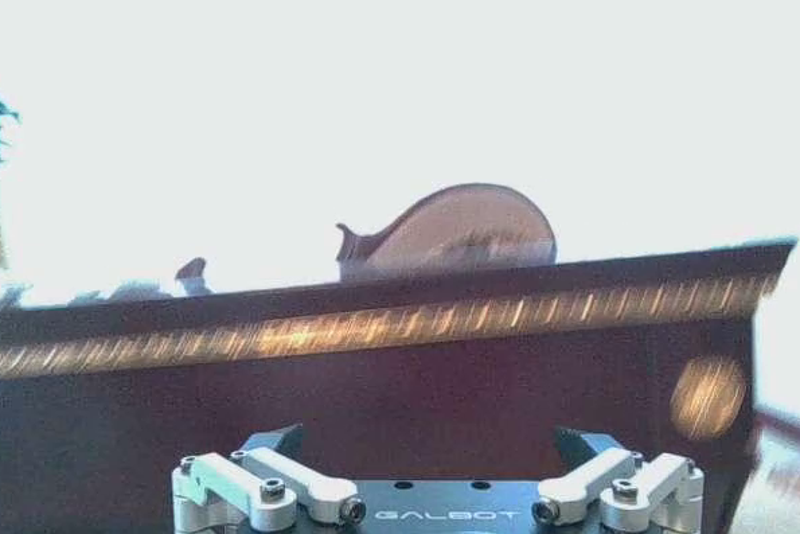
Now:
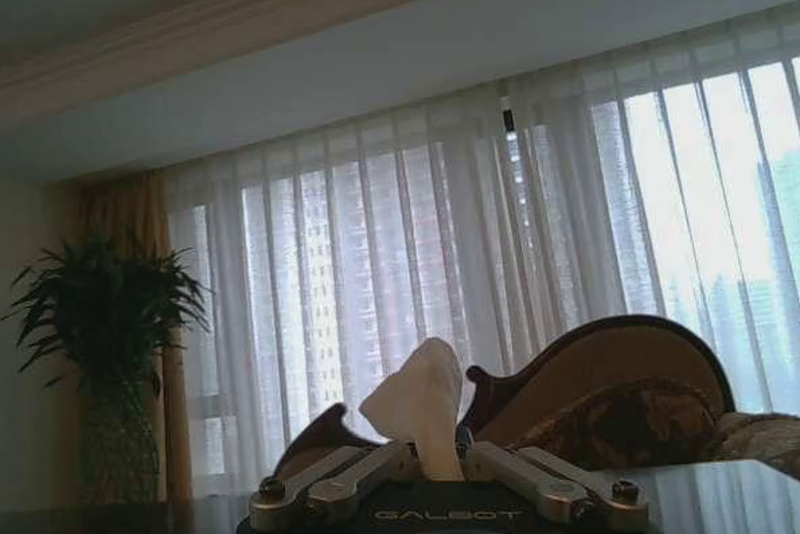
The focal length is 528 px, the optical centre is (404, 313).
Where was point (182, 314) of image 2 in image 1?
[2, 153]
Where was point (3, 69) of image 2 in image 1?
out of view
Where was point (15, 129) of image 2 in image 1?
out of view
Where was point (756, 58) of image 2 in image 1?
out of view
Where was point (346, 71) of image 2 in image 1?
out of view
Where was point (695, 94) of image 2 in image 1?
out of view
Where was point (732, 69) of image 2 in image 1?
out of view
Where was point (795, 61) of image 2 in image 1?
out of view
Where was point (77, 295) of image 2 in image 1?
out of view
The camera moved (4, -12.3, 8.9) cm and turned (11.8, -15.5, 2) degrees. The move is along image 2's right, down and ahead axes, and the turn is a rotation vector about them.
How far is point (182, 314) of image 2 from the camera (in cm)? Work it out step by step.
Match in image 1: (2, 153)
Lens distortion: small
With the camera's turn undone = (2, 153) rotated by (-11.8, 15.5, -2) degrees = (200, 290)
Shift in y = 290 - 314 = -24 px
Pixels from centre = 290 - 313 = -23 px
Depth = (focal length · move down - pixels from centre · move ahead) / shift = (528 · (-12.3) - (-23) · 8.9) / (-24) = (-6494.4 - (-204.7)) / (-24) = -6289.7 / (-24) = 262.1 cm
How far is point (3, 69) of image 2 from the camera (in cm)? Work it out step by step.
Match in image 1: out of view, so can't triangulate
Estimated depth ≈ 224.1 cm
